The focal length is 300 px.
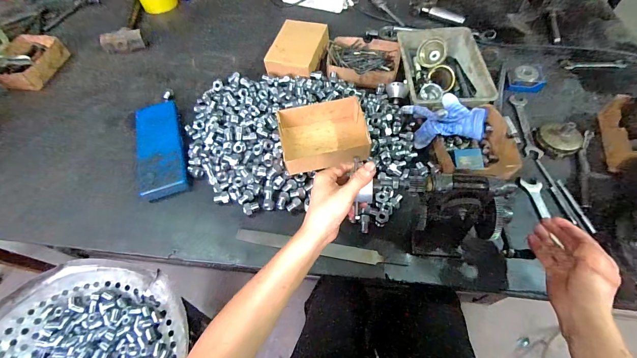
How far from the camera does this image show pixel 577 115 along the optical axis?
25.02 inches

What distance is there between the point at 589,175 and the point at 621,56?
1.573 ft

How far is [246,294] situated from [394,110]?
19.54 inches

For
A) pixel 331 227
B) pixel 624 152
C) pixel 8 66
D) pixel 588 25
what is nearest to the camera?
pixel 331 227

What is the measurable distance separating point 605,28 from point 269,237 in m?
1.071

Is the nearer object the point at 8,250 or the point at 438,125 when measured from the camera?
the point at 438,125

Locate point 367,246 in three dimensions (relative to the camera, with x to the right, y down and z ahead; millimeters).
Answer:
(85, 118, 517)

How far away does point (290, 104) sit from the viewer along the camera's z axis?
68.0 centimetres

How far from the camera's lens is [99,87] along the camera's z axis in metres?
0.746

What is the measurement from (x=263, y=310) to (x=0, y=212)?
81.7 cm

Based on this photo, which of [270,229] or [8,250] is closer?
[270,229]

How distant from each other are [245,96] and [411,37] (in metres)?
0.438

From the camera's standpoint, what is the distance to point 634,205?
485 millimetres

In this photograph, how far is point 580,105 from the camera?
650 mm

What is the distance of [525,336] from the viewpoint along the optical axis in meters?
0.952

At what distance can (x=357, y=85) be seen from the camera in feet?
2.349

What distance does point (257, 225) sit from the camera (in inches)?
21.43

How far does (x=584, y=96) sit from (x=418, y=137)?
1.328ft

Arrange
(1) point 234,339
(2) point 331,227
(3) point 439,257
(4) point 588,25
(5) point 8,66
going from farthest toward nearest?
(4) point 588,25 → (5) point 8,66 → (3) point 439,257 → (2) point 331,227 → (1) point 234,339

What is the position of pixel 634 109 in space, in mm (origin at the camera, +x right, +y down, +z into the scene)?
(598, -131, 558)

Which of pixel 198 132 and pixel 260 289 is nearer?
pixel 260 289

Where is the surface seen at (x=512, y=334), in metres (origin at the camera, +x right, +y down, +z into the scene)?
(0.635, 0.510, 0.966)

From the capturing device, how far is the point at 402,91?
2.200ft
